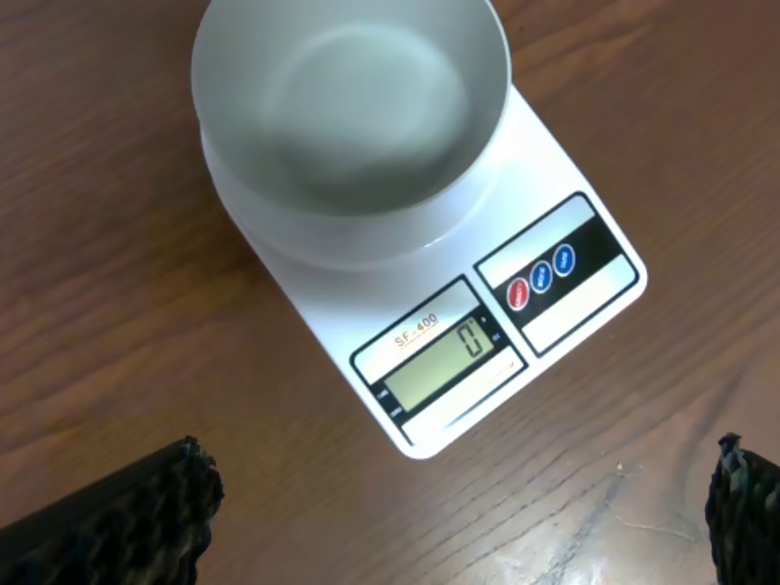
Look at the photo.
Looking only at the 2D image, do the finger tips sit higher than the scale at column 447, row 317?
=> no
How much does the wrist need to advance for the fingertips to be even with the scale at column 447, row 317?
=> ~15.0 centimeters
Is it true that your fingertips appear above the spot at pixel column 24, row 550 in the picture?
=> yes
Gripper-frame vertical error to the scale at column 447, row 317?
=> down by 4.9 centimeters
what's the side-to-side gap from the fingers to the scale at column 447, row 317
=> left by 0.9 centimeters
